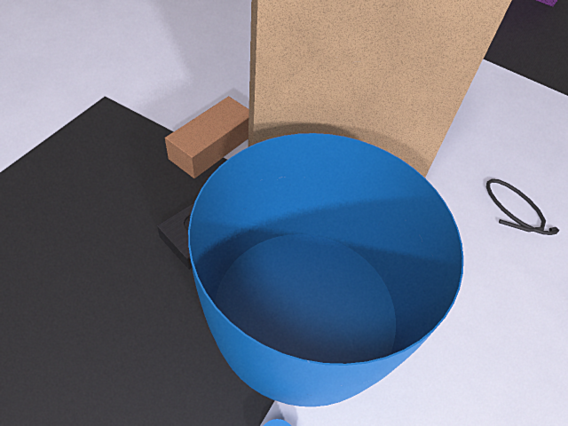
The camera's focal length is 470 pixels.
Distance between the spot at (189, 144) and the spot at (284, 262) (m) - 0.170 meters
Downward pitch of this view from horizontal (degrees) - 53 degrees
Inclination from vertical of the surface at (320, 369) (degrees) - 0 degrees
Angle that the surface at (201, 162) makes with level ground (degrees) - 90 degrees
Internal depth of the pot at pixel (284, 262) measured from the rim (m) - 0.135 meters
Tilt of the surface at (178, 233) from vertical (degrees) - 90 degrees
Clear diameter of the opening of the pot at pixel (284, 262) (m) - 0.195 meters
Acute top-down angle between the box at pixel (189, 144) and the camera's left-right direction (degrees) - 50 degrees
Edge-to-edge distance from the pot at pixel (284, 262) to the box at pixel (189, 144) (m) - 0.108 meters
